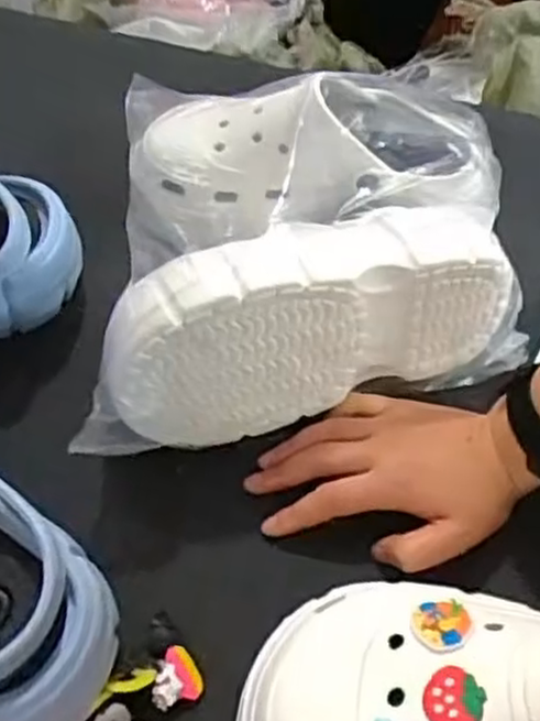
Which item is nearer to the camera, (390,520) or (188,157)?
(390,520)

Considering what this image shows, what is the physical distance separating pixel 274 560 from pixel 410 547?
78 mm

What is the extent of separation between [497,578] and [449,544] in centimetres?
4.5

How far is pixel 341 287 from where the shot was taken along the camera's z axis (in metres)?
0.43

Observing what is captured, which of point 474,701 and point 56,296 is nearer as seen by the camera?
point 474,701

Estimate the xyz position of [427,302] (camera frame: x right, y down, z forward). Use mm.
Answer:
(94, -35, 462)

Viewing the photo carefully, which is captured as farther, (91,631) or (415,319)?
(415,319)

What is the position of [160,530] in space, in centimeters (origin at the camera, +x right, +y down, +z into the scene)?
(-6.3, 9.7, 45.5)

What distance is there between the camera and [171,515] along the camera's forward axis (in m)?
0.46

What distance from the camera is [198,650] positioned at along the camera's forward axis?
42.8cm

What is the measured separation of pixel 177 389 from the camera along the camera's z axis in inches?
17.19

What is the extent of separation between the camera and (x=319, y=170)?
0.50 m

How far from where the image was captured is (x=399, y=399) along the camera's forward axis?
492 millimetres

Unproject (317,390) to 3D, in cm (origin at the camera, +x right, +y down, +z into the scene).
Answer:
(2.9, 1.8, 47.1)

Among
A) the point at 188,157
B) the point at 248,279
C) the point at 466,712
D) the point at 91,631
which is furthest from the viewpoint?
the point at 188,157

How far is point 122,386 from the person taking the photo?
0.43 metres

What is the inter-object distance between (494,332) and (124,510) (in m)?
0.25

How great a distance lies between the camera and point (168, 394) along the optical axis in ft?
1.43

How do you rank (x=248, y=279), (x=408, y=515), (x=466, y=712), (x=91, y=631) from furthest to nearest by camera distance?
1. (x=408, y=515)
2. (x=248, y=279)
3. (x=91, y=631)
4. (x=466, y=712)

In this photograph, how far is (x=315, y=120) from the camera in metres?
0.47

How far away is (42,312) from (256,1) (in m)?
0.88

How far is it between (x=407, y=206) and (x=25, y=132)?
0.41 meters

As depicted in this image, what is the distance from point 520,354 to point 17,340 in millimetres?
340
